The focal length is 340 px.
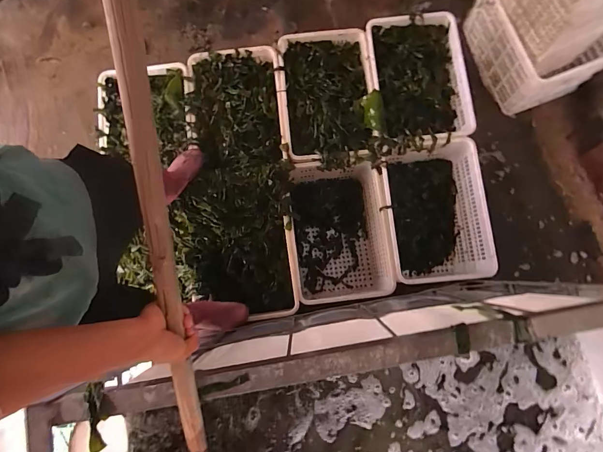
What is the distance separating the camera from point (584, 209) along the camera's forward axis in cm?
158.8

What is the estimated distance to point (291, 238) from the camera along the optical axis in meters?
1.277

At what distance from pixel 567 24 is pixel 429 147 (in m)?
0.588

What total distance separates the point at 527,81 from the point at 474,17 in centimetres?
43.4

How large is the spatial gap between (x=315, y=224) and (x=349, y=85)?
582mm

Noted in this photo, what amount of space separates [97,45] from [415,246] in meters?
1.784

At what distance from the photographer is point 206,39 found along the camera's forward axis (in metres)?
1.664

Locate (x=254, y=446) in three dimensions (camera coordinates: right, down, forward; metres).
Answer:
(-0.116, 0.536, 0.829)

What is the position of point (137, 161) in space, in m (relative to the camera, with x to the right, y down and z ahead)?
(-0.200, -0.079, 0.409)

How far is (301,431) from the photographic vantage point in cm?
84.4

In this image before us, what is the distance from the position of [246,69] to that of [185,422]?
4.037 feet

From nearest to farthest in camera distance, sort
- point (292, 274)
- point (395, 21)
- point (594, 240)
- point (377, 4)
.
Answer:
point (292, 274), point (395, 21), point (594, 240), point (377, 4)

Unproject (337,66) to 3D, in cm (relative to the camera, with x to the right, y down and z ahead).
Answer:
(14.0, -62.6, 135.6)

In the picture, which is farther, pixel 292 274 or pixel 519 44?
pixel 519 44

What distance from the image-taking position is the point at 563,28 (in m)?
1.233

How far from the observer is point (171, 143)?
1281mm

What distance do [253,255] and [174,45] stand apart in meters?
1.110

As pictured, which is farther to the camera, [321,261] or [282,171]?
[321,261]

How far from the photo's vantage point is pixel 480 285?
1186 millimetres

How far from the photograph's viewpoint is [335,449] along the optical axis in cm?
84.6

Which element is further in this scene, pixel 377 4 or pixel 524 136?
pixel 377 4

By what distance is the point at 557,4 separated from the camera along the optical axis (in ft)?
3.973

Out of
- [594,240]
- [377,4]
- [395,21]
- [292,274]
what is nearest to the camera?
[292,274]
